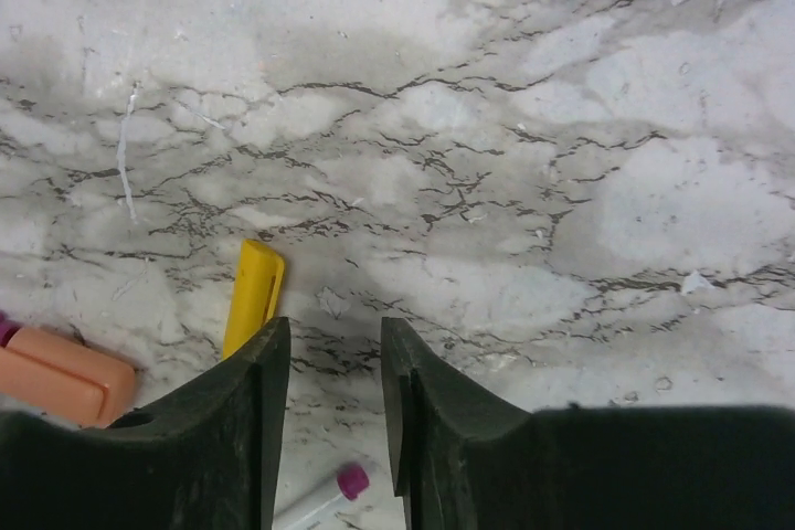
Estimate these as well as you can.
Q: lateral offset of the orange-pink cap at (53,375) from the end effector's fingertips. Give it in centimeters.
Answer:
left by 9.1
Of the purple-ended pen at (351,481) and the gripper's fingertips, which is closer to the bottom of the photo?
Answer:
the purple-ended pen at (351,481)
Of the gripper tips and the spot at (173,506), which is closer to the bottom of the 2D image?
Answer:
the spot at (173,506)
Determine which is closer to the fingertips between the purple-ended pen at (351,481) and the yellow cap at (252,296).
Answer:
yellow cap
